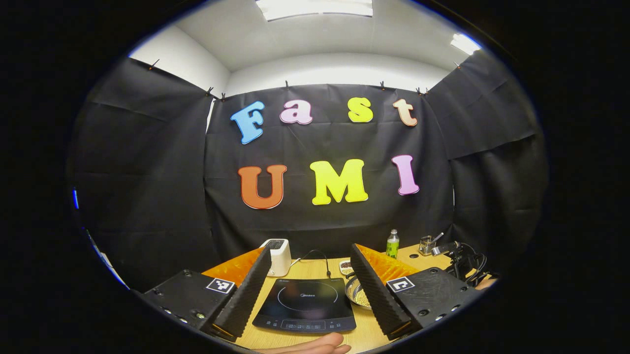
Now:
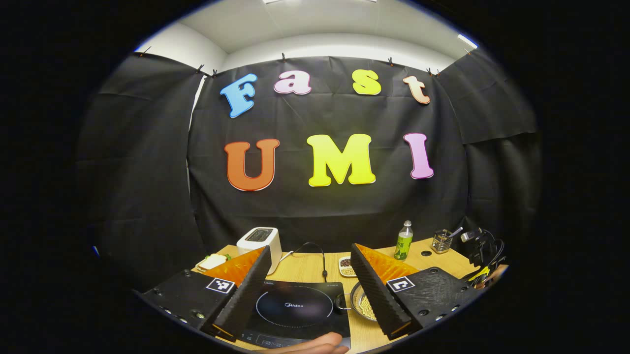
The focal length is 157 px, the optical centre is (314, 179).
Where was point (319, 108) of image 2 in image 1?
[319, 137]
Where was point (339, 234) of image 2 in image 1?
[339, 243]
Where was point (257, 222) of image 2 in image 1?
[268, 235]
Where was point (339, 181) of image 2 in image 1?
[338, 199]
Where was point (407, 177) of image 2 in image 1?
[395, 194]
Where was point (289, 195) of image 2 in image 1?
[295, 212]
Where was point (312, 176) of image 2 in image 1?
[315, 196]
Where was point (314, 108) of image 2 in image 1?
[315, 137]
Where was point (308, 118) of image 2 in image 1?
[310, 147]
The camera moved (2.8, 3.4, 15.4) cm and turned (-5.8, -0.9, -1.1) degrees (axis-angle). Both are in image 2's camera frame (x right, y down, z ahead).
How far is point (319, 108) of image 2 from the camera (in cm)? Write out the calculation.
In image 1: (319, 137)
Lens distortion: too large to triangulate
Depth ≈ 74.2 cm
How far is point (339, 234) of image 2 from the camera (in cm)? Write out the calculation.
In image 1: (339, 243)
Lens distortion: too large to triangulate
Depth ≈ 73.0 cm
